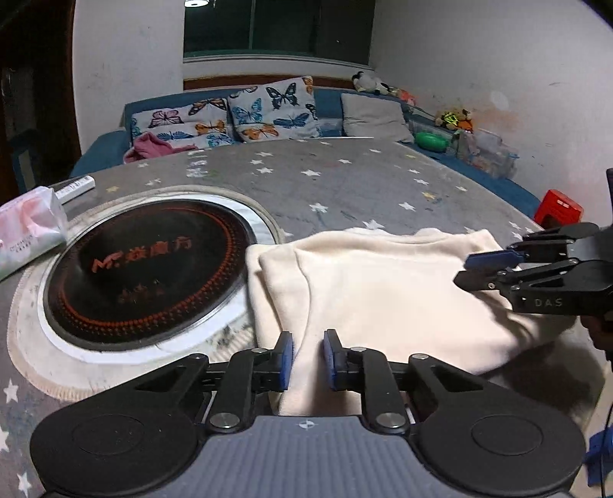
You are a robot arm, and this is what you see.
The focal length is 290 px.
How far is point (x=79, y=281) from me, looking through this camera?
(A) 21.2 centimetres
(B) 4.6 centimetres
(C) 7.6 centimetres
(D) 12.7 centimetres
A

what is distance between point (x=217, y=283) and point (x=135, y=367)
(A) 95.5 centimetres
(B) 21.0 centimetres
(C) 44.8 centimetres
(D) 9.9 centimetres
D

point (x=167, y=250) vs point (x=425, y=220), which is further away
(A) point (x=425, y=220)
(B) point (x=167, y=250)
A

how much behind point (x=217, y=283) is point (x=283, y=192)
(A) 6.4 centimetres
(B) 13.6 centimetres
B

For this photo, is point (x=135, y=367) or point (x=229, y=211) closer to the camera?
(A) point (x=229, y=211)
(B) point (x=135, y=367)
B

